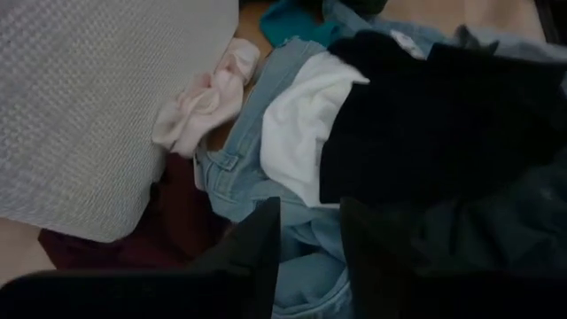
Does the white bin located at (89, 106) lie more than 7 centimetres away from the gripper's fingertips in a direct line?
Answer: yes
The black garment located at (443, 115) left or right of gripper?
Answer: right
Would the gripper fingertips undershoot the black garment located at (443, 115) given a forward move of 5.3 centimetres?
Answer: yes
